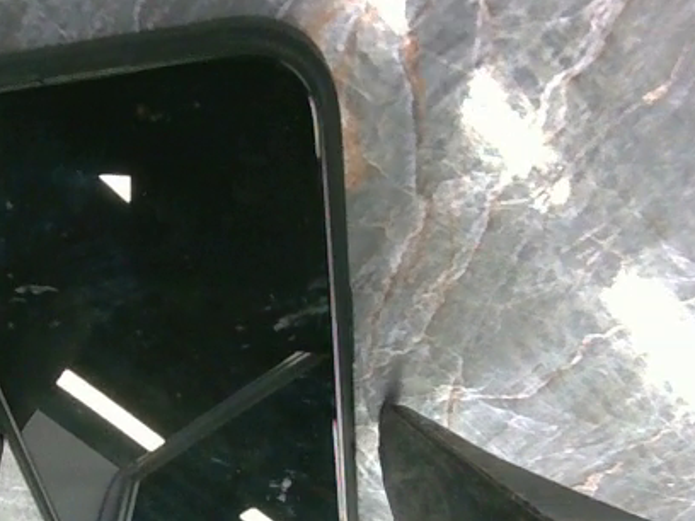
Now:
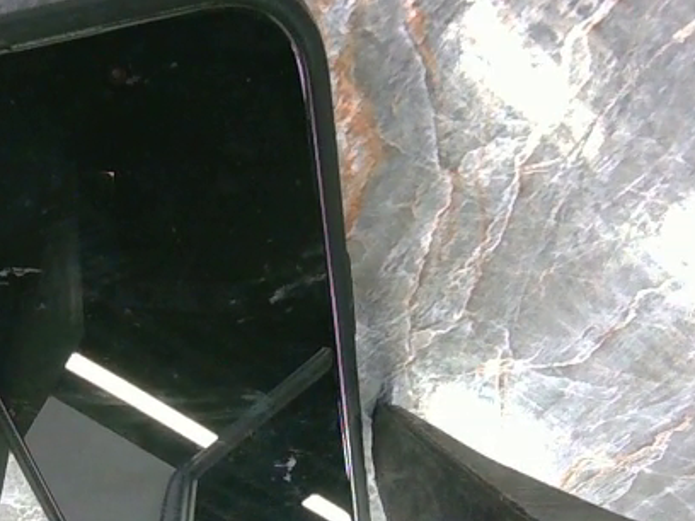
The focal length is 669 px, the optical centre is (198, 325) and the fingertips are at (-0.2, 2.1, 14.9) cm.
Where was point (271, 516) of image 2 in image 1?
out of view
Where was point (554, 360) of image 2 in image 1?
[502, 392]
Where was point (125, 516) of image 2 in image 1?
[67, 512]
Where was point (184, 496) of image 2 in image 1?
[124, 497]
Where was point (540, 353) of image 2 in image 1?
[490, 384]
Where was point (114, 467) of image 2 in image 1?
[64, 462]
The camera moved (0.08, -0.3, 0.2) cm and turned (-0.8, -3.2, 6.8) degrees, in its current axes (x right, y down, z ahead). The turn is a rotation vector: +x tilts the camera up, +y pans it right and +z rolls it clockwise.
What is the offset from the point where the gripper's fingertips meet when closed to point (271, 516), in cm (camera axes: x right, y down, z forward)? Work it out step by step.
Match in image 1: out of view, so can't triangulate
Depth by eye ≈ 15.7 cm
Right of the camera = (x - centre x) · depth / focal length = (271 - 198) · 15.7 / 669 = 1.7 cm
Down from the camera = (y - centre y) · depth / focal length = (516 - 325) · 15.7 / 669 = 4.5 cm
Offset = (right, down, depth) - fingertips = (1.7, 4.5, 15.7) - (-0.2, 2.1, 14.9) = (1.9, 2.4, 0.8) cm
Is that point where the fingertips would close? no
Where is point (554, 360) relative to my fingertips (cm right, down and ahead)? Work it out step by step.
Match in image 1: (502, 392)
Lens distortion: small
Corrected for the turn = (502, 392) rotated by (0.8, 3.2, -6.8) degrees = (553, 345)
Shift in y = 345 - 360 = -15 px
Pixels from centre = 345 - 325 = 20 px
Depth = (focal length · move down - pixels from centre · move ahead) / shift = (669 · (-0.3) - 20 · 0.2) / (-15) = (-200.7 - 4) / (-15) = -204.7 / (-15) = 13.6 cm
Right of the camera = (x - centre x) · depth / focal length = (554 - 198) · 13.6 / 669 = 7.2 cm
Down from the camera = (y - centre y) · depth / focal length = (360 - 325) · 13.6 / 669 = 0.7 cm
Offset = (right, down, depth) - fingertips = (7.2, 0.7, 13.6) - (-0.2, 2.1, 14.9) = (7.4, -1.4, -1.3) cm
Is that point where the fingertips would close? no
